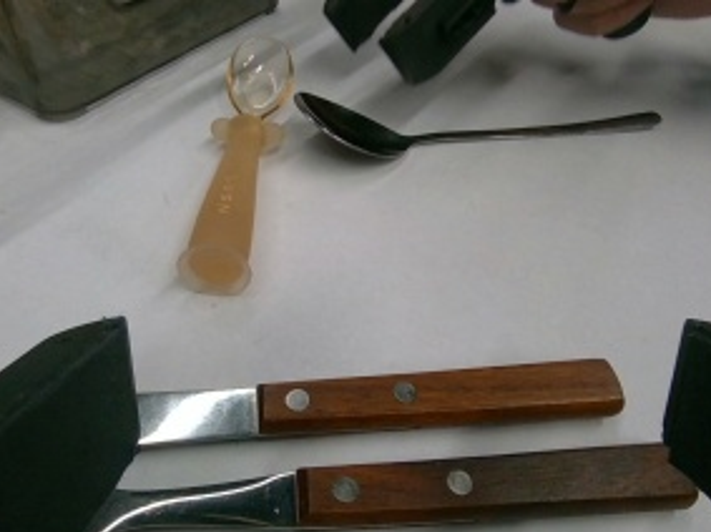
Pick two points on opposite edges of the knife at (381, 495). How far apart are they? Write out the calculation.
Physical size ≈ 1.3 cm
Edge pixels: (379, 464), (384, 524)
Size in pixels = √((384 − 379)² + (524 − 464)²) = 60 px
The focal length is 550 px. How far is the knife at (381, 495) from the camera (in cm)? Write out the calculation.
Depth = focal length × physical size / size in pixels = 550 × 1.3 / 60 = 11.9 cm
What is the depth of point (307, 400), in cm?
13.7
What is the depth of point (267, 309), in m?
0.165
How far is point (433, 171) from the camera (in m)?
0.219
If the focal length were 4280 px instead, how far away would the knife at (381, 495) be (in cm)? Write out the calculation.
Depth = focal length × physical size / size in pixels = 4280 × 1.3 / 60 = 92.7 cm
